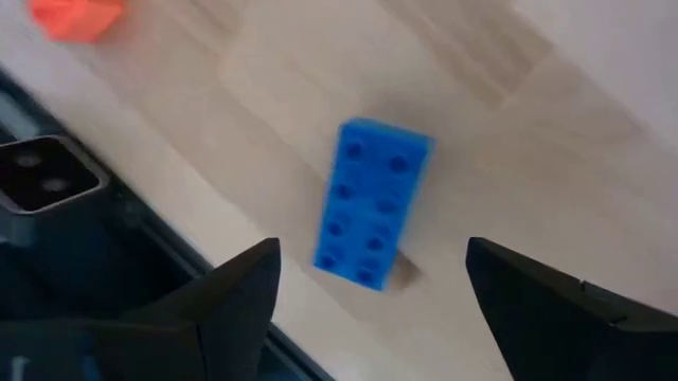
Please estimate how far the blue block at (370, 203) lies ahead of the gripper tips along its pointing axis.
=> 0.021 m.
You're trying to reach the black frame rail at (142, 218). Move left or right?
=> Left.
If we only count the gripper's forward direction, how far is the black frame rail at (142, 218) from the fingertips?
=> 0.092 m.
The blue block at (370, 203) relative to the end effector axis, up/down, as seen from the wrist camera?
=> Up by 0.007 m.
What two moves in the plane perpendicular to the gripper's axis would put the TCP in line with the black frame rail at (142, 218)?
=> Left by 0.130 m, down by 0.032 m.
